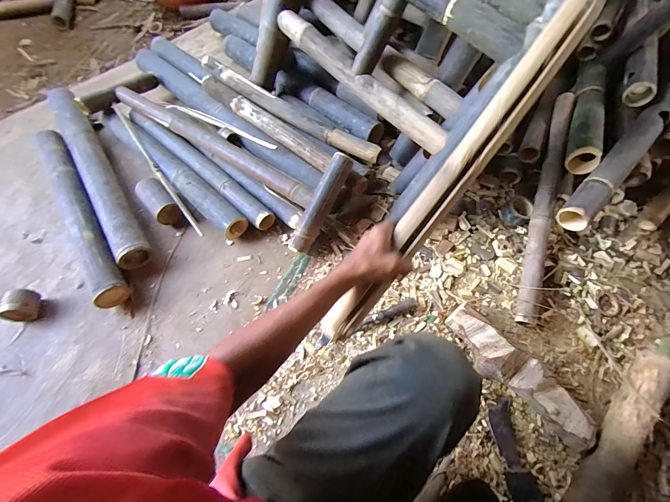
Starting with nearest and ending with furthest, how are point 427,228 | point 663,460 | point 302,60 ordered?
point 427,228
point 663,460
point 302,60

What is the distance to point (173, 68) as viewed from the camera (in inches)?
43.09

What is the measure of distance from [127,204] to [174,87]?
1.504 ft

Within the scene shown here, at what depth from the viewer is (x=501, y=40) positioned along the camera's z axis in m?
0.614

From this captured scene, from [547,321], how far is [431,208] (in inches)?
18.82

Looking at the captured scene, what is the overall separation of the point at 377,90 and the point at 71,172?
0.856m

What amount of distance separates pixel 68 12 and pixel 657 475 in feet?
8.846

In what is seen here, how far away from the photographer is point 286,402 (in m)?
0.678

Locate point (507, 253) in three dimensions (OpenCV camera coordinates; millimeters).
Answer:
(440, 5, 811)

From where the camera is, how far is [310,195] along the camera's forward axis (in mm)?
799

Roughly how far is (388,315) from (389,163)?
1.542 ft

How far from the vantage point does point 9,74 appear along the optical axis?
145.5 centimetres

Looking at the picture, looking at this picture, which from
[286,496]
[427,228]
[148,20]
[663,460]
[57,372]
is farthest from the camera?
[148,20]

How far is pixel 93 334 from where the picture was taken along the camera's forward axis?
0.754 m

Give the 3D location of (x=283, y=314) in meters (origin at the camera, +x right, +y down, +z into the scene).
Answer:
(-0.070, 0.087, 0.437)

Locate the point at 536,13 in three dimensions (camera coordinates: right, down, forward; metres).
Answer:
(0.395, -0.464, 0.622)

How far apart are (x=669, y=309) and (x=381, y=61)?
89.0 cm

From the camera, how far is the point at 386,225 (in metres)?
0.529

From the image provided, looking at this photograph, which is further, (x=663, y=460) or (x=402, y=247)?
(x=663, y=460)

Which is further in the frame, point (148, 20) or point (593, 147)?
point (148, 20)

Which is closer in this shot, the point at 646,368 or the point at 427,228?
the point at 427,228

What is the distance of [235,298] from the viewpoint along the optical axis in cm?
79.1

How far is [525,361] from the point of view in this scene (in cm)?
67.0
